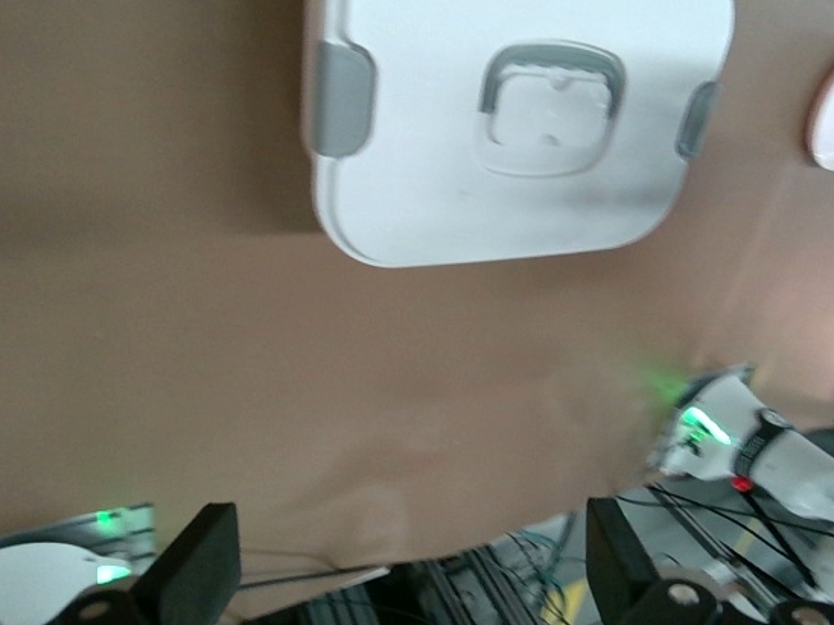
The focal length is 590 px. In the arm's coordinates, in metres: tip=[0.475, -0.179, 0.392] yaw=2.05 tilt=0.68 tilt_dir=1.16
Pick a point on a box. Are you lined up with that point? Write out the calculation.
Box: pixel (417, 158)
Spot straight below the gripper: (203, 115)
Error right in the image ~ 0.114 m
Error up in the image ~ -0.008 m
Image right, in the arm's axes = (cos(yaw), sin(yaw)) = (cos(2.05), sin(2.05)) = (-0.461, 0.887)
Image up, in the arm's axes = (-sin(yaw), cos(yaw)) = (-0.887, -0.461)
Move = error right * image right + error up * image up = 0.114 * (-0.461, 0.887) + (-0.008) * (-0.887, -0.461) = (-0.045, 0.105) m
New position = tip + move = (0.475, -0.179) + (-0.045, 0.105) = (0.430, -0.074) m
Length of the move = sqrt((-0.045)**2 + 0.105**2) = 0.114 m
Lined up (within 0.02 m)? 0.114 >= 0.02, so no
